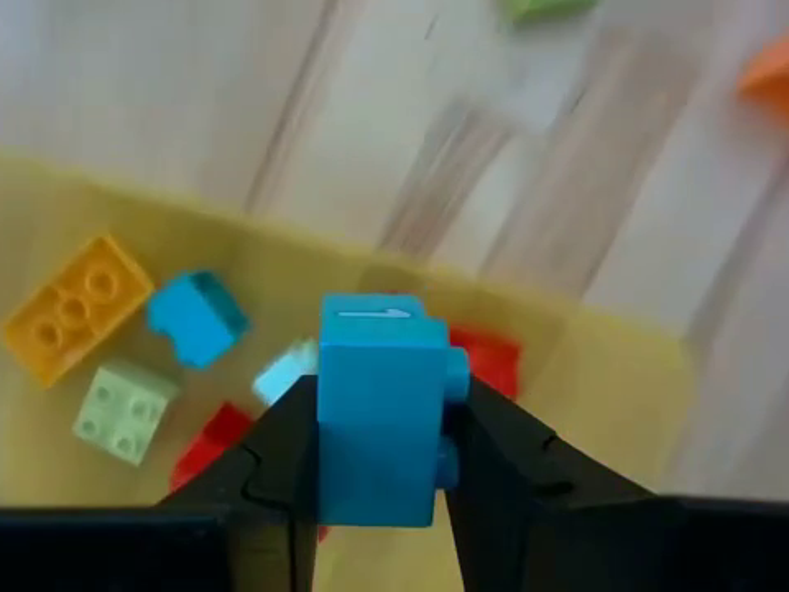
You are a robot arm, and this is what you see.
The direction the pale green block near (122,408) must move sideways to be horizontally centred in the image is right.
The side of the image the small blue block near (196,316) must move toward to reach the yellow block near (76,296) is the left.
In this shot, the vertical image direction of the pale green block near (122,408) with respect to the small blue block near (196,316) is down.
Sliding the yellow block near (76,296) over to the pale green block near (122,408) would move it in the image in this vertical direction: down.
